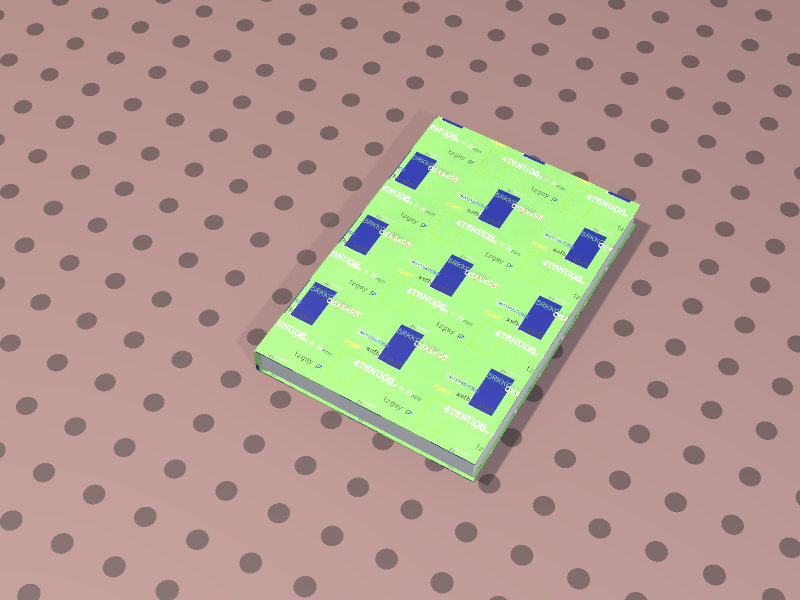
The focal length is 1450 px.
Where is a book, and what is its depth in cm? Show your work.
Position in the image: (449, 295)
Edges: (352, 226), (553, 353)
Size in pixels = √((553 - 352)² + (353 - 226)²) = 238 px
Physical size ≈ 13.5 cm
Depth = focal length × physical size / size in pixels = 1450 × 13.5 / 238 = 82.2 cm
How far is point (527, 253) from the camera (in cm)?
81.0
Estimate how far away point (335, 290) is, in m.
0.794
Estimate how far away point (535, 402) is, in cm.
77.6
